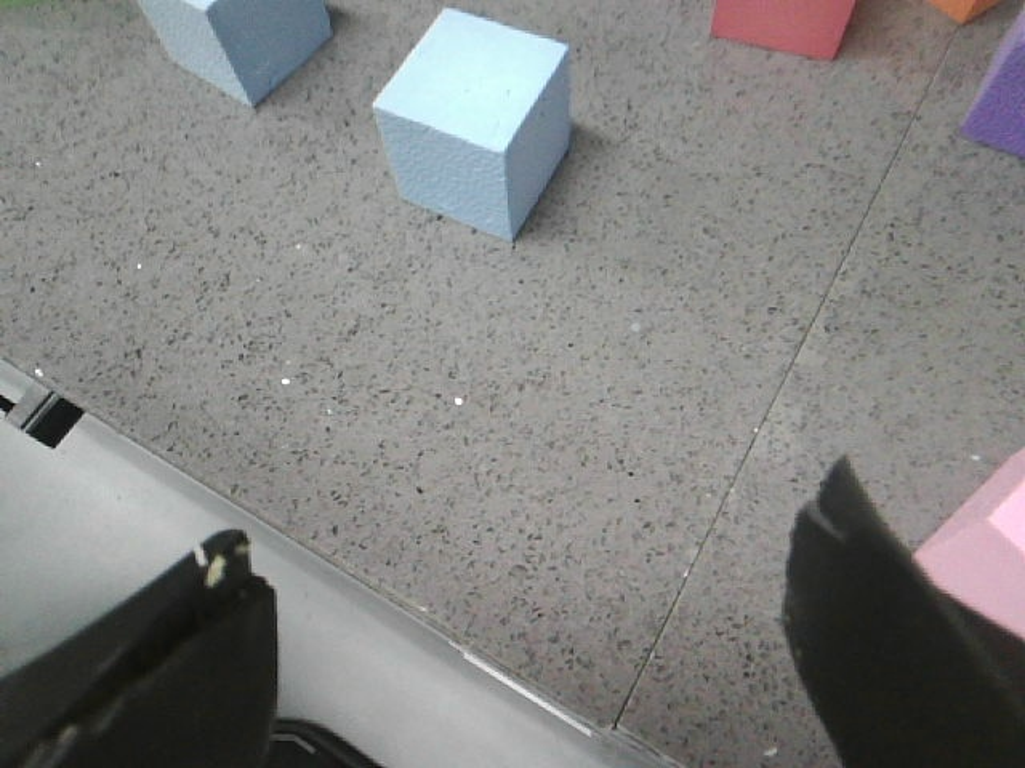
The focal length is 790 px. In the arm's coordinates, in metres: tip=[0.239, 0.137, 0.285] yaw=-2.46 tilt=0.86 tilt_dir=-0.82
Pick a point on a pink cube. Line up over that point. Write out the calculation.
Pink cube: at (806, 28)
Going straight down, the gripper lands at: (568, 704)
Offset right in the picture: about 0.126 m
Offset up in the picture: about 0.285 m
Picture right, in the arm's axes = (cos(yaw), sin(yaw)) = (cos(-2.46), sin(-2.46)) = (-0.777, -0.630)
Picture up, in the arm's axes = (-sin(yaw), cos(yaw)) = (0.630, -0.777)
Move = offset right * picture right + offset up * picture up = 0.126 * (-0.777, -0.630) + 0.285 * (0.630, -0.777) = (0.082, -0.301) m
Target = tip + move = (0.239, 0.137) + (0.082, -0.301) = (0.321, -0.164) m
Length of the move = sqrt(0.082^2 + (-0.301)^2) = 0.312 m
Lined up already (within 0.02 m)? 0.312 >= 0.02, so no
